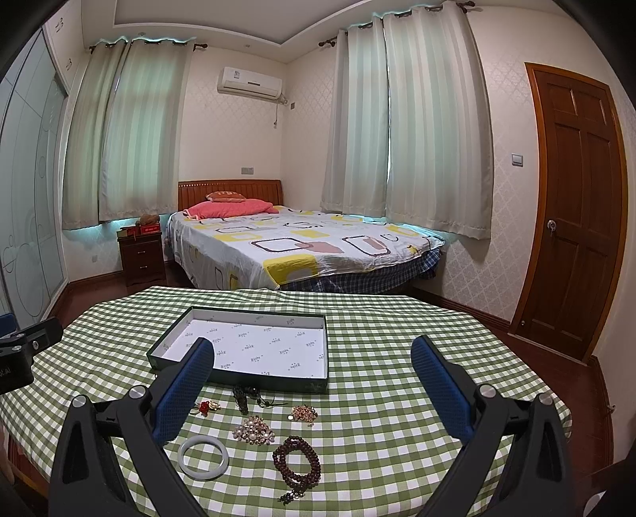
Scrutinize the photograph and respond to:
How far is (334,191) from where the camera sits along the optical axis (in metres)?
2.340

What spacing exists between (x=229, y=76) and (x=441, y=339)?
127.38 inches

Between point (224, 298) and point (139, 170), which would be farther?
point (139, 170)

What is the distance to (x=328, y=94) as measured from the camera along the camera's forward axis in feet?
7.277

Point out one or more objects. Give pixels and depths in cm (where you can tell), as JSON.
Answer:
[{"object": "dark pendant", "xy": [241, 397], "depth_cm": 33.4}, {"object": "wooden door", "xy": [576, 215]}, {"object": "white bangle", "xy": [204, 456]}, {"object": "dark bead bracelet", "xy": [297, 465]}, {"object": "pearl brooch", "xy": [253, 430], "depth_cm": 27.4}, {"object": "gold brooch", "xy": [303, 414], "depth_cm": 31.6}]

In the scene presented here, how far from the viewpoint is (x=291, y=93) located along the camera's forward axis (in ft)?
8.625

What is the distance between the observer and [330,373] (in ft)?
1.357

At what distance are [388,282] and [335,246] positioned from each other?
0.398 meters

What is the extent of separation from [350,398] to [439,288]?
5.608 feet

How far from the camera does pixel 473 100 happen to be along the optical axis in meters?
1.082

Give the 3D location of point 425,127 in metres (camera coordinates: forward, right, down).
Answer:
(1.471, 0.882, -1.118)

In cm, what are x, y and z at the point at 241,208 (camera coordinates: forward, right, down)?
(234.3, -69.4, -65.0)

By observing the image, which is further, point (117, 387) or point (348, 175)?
point (348, 175)

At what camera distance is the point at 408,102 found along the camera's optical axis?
4.984 feet

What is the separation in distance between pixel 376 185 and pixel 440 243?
29.03 inches

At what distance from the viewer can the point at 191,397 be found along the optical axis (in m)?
0.081

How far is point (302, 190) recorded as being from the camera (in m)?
2.858

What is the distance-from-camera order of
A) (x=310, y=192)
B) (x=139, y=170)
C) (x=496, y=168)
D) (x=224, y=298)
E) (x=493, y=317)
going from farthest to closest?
(x=310, y=192), (x=139, y=170), (x=493, y=317), (x=496, y=168), (x=224, y=298)
